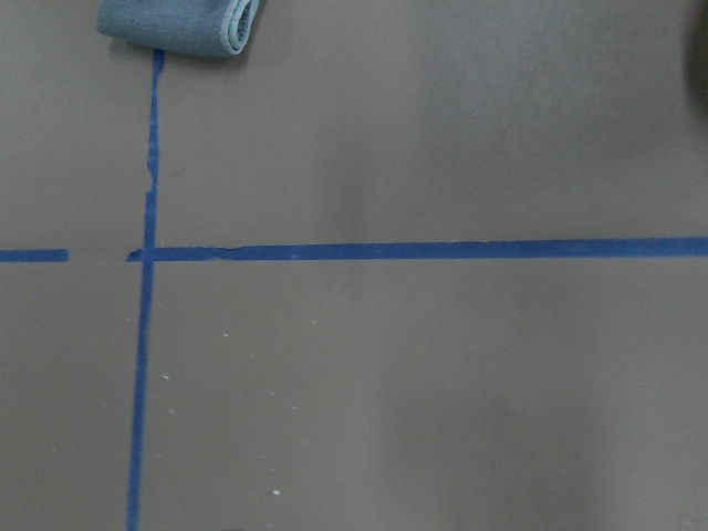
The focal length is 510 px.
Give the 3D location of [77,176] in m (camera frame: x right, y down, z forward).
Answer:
(-0.212, -0.067, 0.390)

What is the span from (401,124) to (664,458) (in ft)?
0.78

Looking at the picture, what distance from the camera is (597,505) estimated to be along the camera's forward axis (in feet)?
0.90

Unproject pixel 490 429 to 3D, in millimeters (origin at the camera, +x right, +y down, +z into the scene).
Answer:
(77, 95, 292)

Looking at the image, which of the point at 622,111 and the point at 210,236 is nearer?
the point at 622,111

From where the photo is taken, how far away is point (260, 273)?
34.0 cm

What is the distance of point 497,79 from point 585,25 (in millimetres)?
56

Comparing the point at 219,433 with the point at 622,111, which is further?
the point at 219,433

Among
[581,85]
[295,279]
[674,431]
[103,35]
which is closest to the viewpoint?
[674,431]

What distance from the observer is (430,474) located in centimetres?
30.0

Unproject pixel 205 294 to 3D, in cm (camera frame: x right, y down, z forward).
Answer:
(-10.3, 2.1, 35.1)

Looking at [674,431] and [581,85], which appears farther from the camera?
[581,85]

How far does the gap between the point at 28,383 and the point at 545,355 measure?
14.71 inches

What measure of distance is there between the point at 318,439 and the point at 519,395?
0.413ft

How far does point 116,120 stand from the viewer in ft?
1.26

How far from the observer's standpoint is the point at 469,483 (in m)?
0.29

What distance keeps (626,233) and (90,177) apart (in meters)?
0.37

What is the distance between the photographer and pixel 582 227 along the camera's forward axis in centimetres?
28.5

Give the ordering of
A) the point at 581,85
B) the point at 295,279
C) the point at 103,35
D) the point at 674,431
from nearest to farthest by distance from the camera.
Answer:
the point at 674,431, the point at 581,85, the point at 295,279, the point at 103,35

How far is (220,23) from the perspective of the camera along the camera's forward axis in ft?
1.11

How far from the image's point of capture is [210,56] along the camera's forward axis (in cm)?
36.3

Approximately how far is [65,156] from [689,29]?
425mm

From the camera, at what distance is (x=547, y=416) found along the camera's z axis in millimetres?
284
